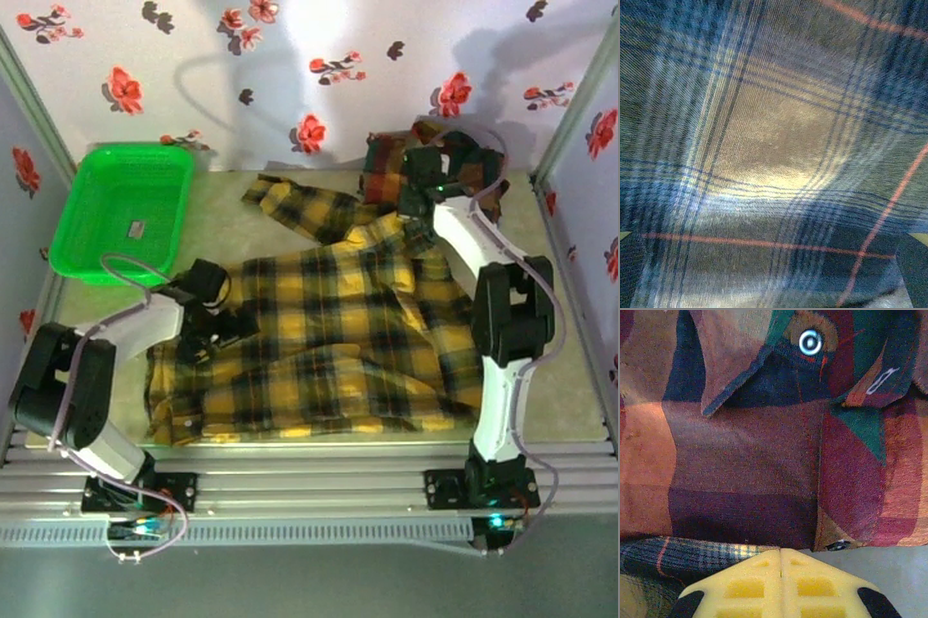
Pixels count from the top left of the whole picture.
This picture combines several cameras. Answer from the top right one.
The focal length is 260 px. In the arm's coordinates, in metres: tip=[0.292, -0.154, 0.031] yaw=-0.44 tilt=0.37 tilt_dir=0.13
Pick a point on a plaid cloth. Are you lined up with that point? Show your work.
Plaid cloth: pixel (767, 135)
Spot straight below the gripper: (758, 206)
Gap right in the image: about 0.004 m
Gap up in the image: about 0.031 m
Image right, in the arm's axes = (cos(yaw), sin(yaw)) = (cos(-0.44), sin(-0.44)) = (0.905, -0.426)
Image up, in the arm's axes = (-sin(yaw), cos(yaw)) = (0.426, 0.905)
Move = gap right * image right + gap up * image up = 0.004 * (0.905, -0.426) + 0.031 * (0.426, 0.905) = (0.017, 0.026) m
Target = tip + move = (0.292, -0.154) + (0.017, 0.026) = (0.309, -0.128) m
Distance to move = sqrt(0.017^2 + 0.026^2) = 0.031 m
Lined up (within 0.02 m)? 0.031 >= 0.02, so no
